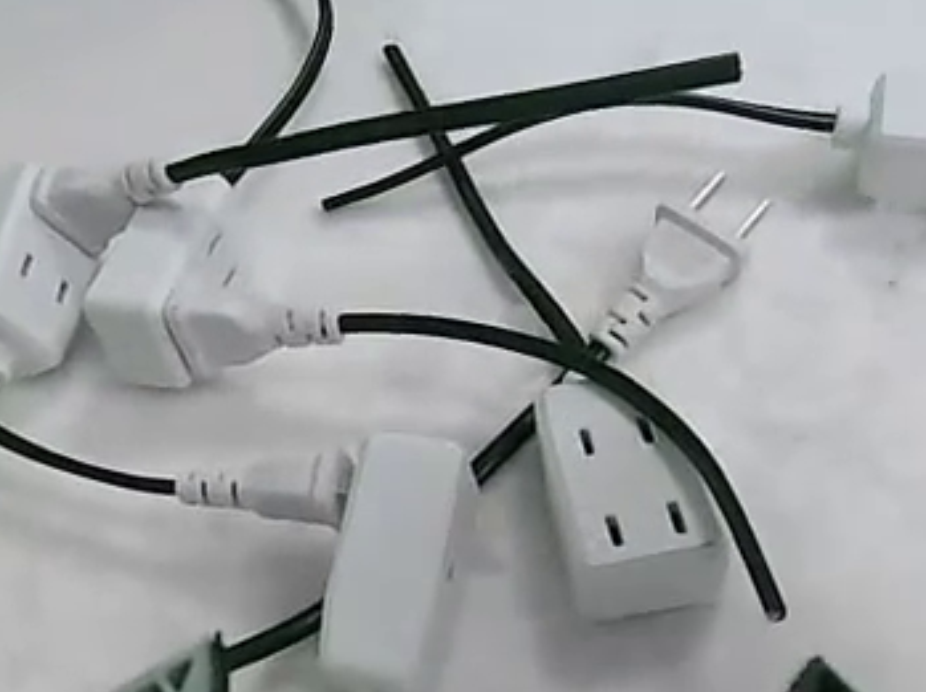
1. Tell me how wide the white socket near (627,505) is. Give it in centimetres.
2.8cm
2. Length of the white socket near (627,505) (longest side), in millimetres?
44mm
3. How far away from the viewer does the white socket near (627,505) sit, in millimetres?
229mm
